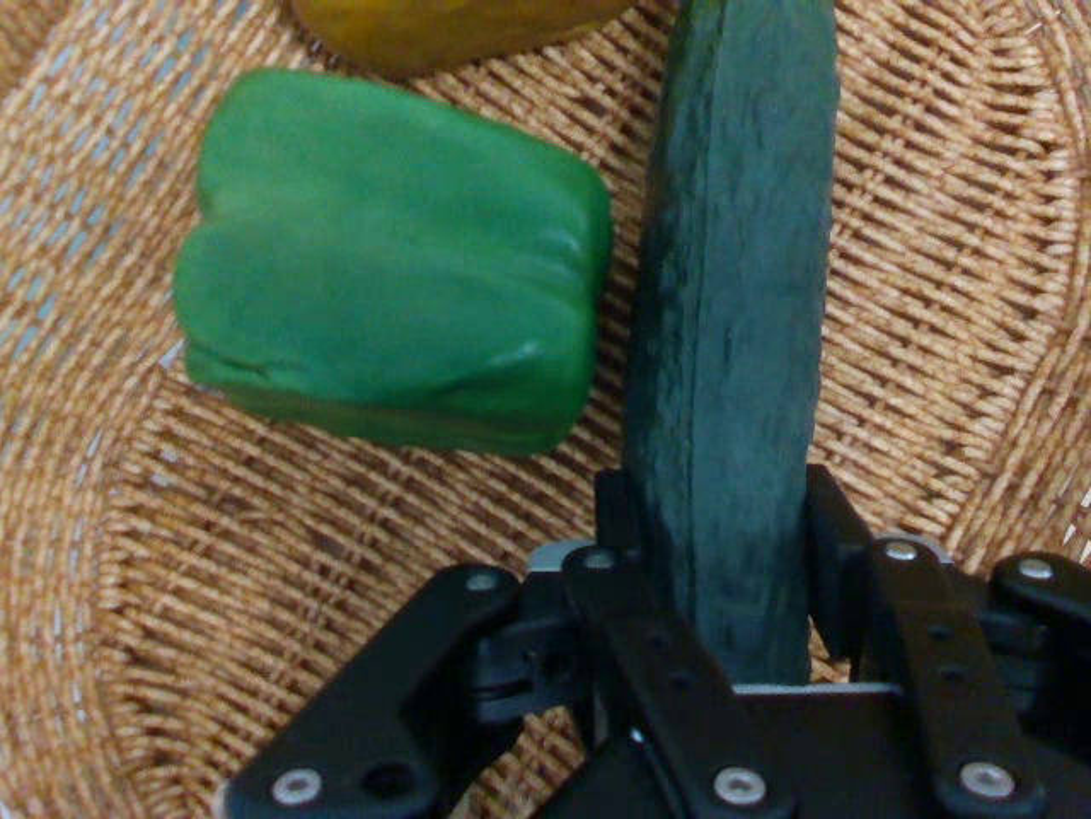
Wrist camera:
- Which is further into the scene, the green bell pepper or the wicker basket?
- the wicker basket
- What's the distance from my viewpoint to the brownish-yellow fruit?
- 23.1cm
- For a two-finger grasp, how wide is the green bell pepper?
- 7.6cm
- Camera distance of the long dark green cucumber?
- 17.6cm
